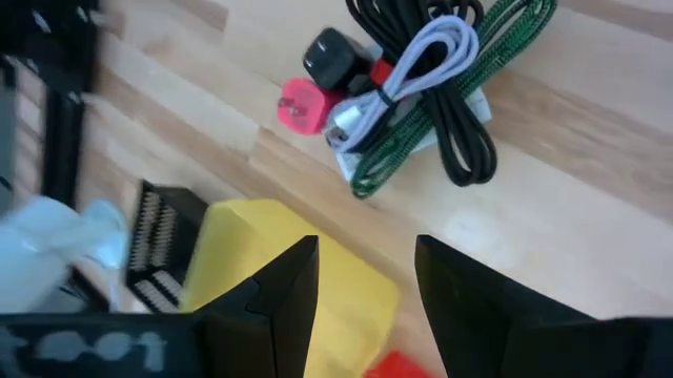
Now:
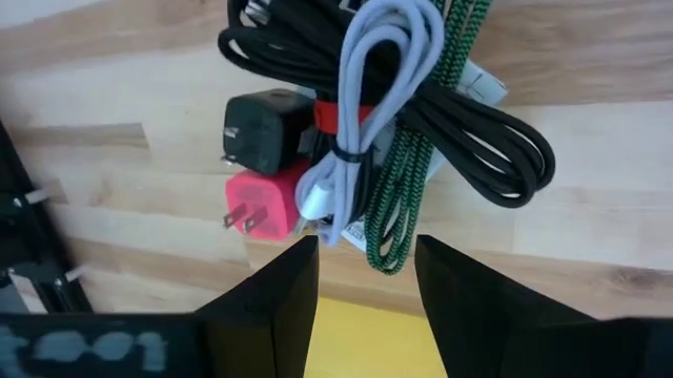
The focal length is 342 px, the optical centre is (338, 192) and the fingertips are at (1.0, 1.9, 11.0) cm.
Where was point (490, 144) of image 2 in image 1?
[465, 142]
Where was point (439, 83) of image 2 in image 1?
[456, 90]
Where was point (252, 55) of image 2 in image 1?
[362, 8]
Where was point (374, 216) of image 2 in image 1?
[370, 154]
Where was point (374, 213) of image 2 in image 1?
[369, 155]
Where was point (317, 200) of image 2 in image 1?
[349, 116]
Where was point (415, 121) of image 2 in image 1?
[431, 104]
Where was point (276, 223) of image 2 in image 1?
[308, 122]
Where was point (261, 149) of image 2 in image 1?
[328, 70]
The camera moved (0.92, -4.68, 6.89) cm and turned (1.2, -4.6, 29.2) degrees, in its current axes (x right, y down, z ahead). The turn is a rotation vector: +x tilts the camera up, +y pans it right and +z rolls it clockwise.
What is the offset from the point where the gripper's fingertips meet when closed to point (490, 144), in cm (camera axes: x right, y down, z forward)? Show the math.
Match in image 1: (465, 142)
Lens distortion: small
Corrected for the turn = (465, 142) rotated by (-1.2, 4.6, -29.2) degrees = (455, 84)
Shift in y = 84 - 144 = -60 px
Pixels from centre = 84 - 192 = -108 px
Depth = (focal length * move down - pixels from centre * move ahead) / shift = (342 * (-4.68) - (-108) * 6.89) / (-60) = (-1600.56 - (-744.12)) / (-60) = -856.44 / (-60) = 14.3 cm
Right of the camera = (x - centre x) * depth / focal length = (490 - 338) * 14.3 / 342 = 6.4 cm
Down from the camera = (y - centre y) * depth / focal length = (144 - 192) * 14.3 / 342 = -2.0 cm
Offset = (right, down, depth) - fingertips = (6.4, -2.0, 14.3) - (1.0, 1.9, 11.0) = (5.4, -3.9, 3.3) cm
Would the fingertips close on that exact spot? no
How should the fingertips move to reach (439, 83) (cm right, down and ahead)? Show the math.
Match in image 1: (456, 90)
Lens distortion: small
Corrected for the turn = (456, 90) rotated by (-1.2, 4.6, -29.2) degrees = (420, 43)
Shift in y = 43 - 83 = -40 px
Pixels from centre = 43 - 192 = -149 px
Depth = (focal length * move down - pixels from centre * move ahead) / shift = (342 * (-4.68) - (-149) * 6.89) / (-40) = (-1600.56 - (-1026.61)) / (-40) = -573.95 / (-40) = 14.3 cm
Right of the camera = (x - centre x) * depth / focal length = (439 - 338) * 14.3 / 342 = 4.2 cm
Down from the camera = (y - centre y) * depth / focal length = (83 - 192) * 14.3 / 342 = -4.6 cm
Offset = (right, down, depth) - fingertips = (4.2, -4.6, 14.3) - (1.0, 1.9, 11.0) = (3.2, -6.5, 3.3) cm
Would the fingertips close on that exact spot? no
